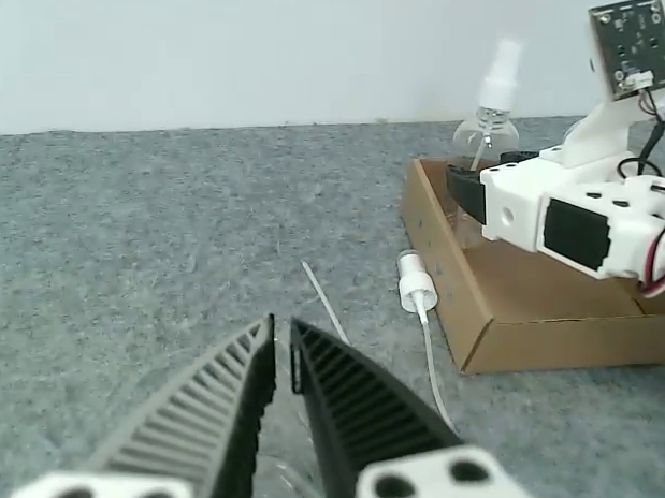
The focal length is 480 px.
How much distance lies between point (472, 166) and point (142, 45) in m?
0.293

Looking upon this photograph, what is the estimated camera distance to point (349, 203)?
1.332 feet

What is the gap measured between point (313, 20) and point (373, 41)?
6.1cm

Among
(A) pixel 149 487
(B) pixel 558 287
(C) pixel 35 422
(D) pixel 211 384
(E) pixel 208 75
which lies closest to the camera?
(A) pixel 149 487

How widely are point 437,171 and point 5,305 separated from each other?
1.001 feet

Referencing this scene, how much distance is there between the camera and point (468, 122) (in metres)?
0.327

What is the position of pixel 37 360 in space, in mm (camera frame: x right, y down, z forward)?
(-168, 63, 274)

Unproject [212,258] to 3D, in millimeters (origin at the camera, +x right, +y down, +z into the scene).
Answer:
(-86, 7, 345)

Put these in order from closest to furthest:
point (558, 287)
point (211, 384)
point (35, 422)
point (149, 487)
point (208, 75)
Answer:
point (149, 487)
point (211, 384)
point (35, 422)
point (558, 287)
point (208, 75)

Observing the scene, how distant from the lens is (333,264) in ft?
1.149

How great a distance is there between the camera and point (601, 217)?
0.714ft

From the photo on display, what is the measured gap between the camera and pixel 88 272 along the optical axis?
0.325m

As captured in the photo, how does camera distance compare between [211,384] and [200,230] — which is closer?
[211,384]

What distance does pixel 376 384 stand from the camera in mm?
101

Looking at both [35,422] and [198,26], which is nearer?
[35,422]

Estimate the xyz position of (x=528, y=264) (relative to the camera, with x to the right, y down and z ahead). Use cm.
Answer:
(14.7, 1.2, 36.8)

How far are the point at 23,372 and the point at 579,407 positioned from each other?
31.7cm

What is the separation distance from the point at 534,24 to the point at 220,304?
0.406 m

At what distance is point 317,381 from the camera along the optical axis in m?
0.104

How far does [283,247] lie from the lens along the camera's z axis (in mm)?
359

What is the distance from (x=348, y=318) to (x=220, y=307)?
0.083 metres

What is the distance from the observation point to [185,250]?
1.142 ft

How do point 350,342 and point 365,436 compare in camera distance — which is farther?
point 350,342
